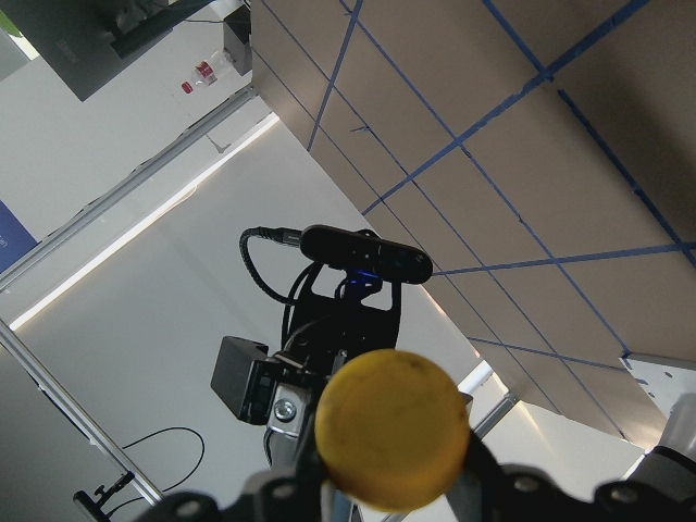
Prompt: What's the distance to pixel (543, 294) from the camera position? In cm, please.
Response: 89.4 centimetres

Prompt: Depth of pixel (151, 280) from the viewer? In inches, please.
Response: 90.9 inches

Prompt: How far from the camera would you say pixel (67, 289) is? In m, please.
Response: 2.250 metres

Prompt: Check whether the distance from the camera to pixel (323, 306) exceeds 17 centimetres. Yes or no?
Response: Yes

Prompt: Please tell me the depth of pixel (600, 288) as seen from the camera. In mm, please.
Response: 734 millimetres

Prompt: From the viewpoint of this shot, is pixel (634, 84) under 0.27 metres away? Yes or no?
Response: No

